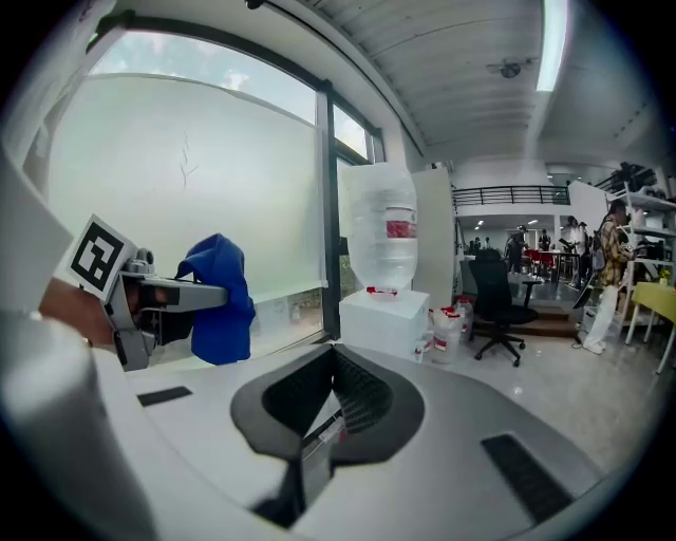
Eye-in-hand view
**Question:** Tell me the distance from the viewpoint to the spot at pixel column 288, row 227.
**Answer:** 36.4 in

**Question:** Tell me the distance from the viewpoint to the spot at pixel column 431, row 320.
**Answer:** 48.9 in

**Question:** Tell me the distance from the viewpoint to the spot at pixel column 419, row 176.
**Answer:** 55.4 in

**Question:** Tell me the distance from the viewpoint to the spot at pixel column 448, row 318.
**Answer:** 45.4 in

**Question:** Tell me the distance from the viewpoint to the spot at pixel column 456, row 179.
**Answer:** 196.5 in

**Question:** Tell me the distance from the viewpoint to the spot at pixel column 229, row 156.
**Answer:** 24.5 in

